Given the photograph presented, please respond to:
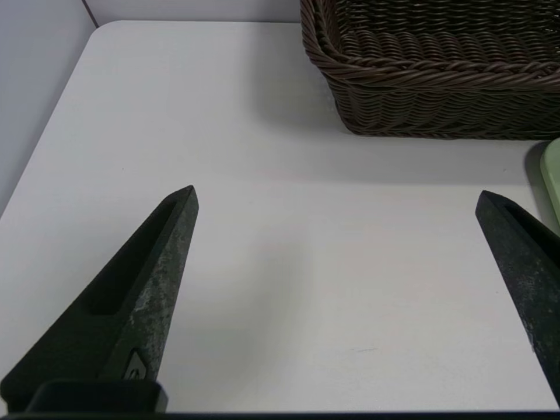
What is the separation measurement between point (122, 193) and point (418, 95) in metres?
0.238

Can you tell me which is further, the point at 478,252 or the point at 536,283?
the point at 478,252

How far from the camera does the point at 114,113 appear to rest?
0.358 m

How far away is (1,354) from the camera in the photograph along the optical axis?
0.252 meters

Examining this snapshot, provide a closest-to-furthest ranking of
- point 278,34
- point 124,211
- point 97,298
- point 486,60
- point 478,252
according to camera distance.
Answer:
point 97,298 → point 478,252 → point 124,211 → point 486,60 → point 278,34

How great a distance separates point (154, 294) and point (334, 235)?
0.204 m

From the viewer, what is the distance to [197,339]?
0.813 feet

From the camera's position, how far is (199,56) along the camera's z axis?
39.2 centimetres

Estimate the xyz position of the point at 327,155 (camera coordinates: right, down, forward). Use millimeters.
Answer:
(41, -46, 318)

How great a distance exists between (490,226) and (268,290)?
0.572 feet

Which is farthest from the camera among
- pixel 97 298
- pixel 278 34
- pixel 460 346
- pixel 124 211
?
pixel 278 34

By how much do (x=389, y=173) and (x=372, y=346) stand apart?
13.9 cm

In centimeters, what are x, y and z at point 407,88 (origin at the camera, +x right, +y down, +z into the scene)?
(8.0, -7.6, 23.1)

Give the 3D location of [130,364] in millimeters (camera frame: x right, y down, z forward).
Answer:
(-29, 30, 75)

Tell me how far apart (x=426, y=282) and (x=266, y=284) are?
0.365 feet

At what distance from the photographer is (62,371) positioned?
2.54 inches

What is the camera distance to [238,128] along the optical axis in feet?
1.112

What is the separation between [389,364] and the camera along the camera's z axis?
23.1 cm

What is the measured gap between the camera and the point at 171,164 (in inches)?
12.70

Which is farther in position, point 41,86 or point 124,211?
point 41,86

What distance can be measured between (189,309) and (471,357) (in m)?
0.187

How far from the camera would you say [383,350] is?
0.772 feet
